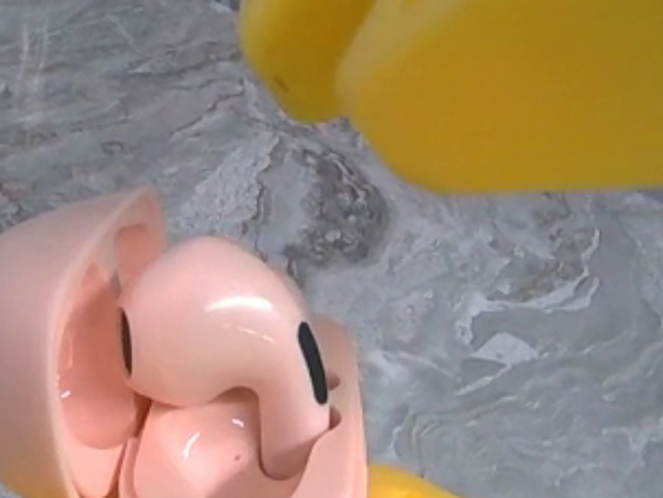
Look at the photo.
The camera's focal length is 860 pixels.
Can you tell how far pixel (459, 477) is from the camera?
A: 0.172 m
B: 0.785 m
C: 0.367 m
C
Need the farther of pixel (51, 297) and pixel (635, 406) from the camera.
A: pixel (635, 406)
B: pixel (51, 297)
A
If you measured from the camera, would pixel (422, 380) or pixel (5, 259) be closer?
A: pixel (5, 259)
B: pixel (422, 380)
A
Measure how far pixel (422, 380) and pixel (5, 259) are from each other.
A: 0.075 m
B: 0.162 m
C: 0.351 m
D: 0.035 m
C
